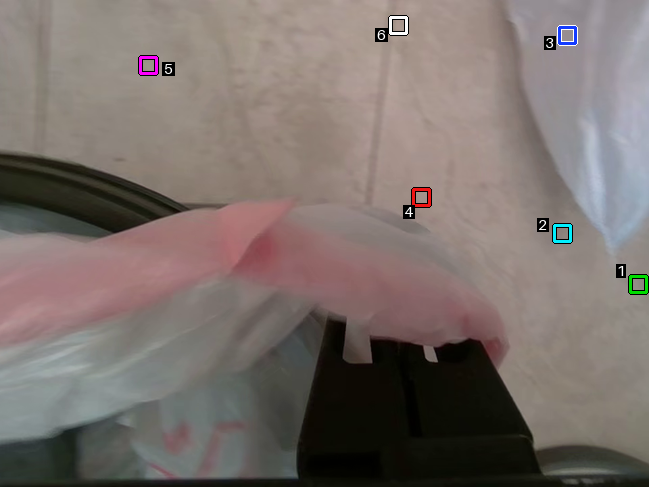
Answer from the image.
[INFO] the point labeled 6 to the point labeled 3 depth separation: 0.070m
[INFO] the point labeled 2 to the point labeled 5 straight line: 0.378m
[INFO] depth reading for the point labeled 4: 0.361m
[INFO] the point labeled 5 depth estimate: 0.381m
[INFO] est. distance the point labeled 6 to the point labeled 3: 0.129m
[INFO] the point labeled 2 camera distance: 0.351m
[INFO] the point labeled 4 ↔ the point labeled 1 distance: 0.197m
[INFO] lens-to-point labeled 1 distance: 0.349m
